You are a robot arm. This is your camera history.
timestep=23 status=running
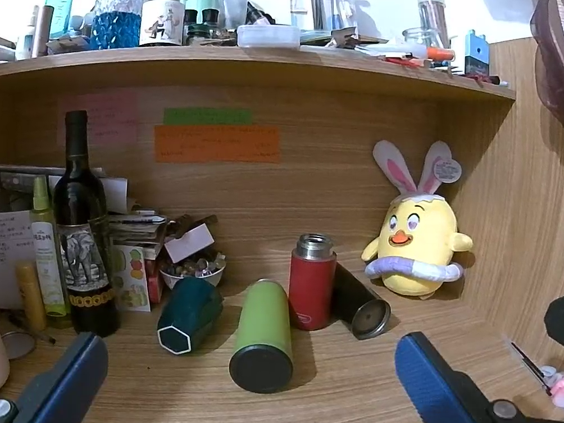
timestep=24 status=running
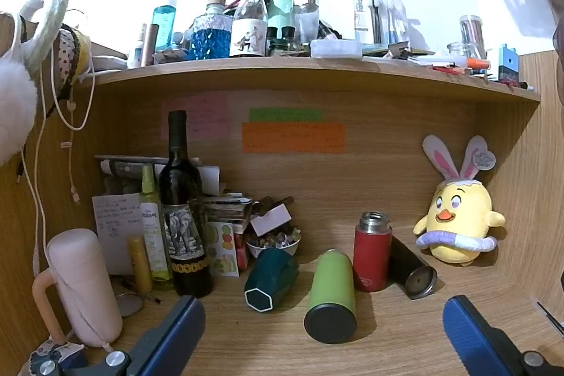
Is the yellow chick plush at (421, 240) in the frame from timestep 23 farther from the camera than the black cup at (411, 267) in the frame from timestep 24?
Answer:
yes
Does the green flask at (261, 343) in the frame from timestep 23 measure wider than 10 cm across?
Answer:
no
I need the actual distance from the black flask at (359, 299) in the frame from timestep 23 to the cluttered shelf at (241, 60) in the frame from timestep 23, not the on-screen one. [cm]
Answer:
32.9 cm
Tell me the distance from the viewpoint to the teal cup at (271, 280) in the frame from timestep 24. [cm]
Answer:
40.0 cm
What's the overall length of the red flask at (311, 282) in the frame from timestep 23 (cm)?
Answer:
13.4 cm
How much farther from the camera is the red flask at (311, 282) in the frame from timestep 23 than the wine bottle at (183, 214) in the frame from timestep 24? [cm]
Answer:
6.7 cm
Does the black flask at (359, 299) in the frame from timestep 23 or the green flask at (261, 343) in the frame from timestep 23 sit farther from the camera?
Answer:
the black flask
